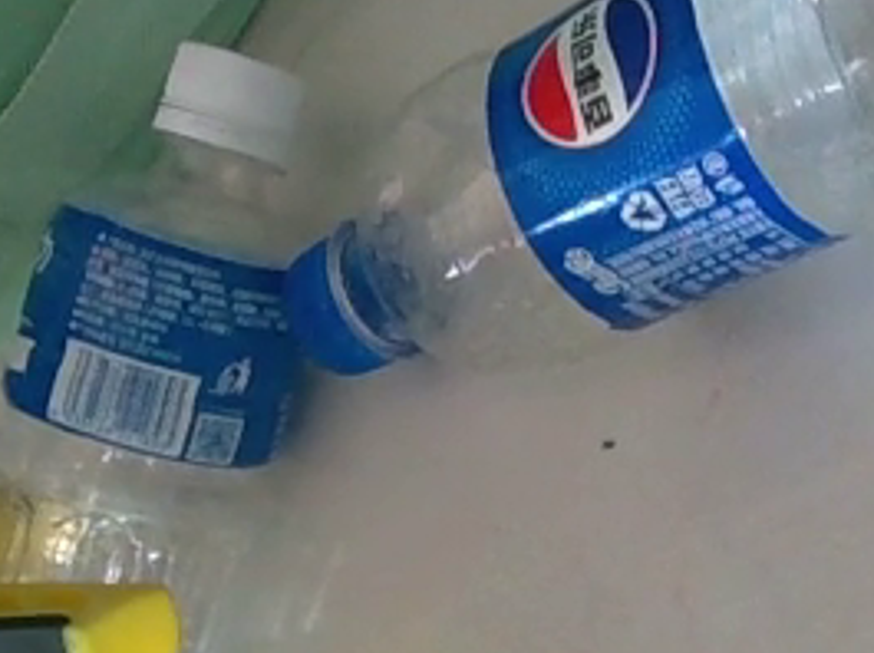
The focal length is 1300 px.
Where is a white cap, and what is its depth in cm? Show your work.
Location: (229, 100)
Edges: (170, 81), (295, 124)
Apparent size = √((295 - 170)² + (124 - 81)²) = 132 px
True size ≈ 3.0 cm
Depth = focal length × true size / apparent size = 1300 × 3.0 / 132 = 29.5 cm
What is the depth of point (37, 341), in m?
0.28
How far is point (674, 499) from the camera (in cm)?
24.8
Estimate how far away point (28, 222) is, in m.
0.35
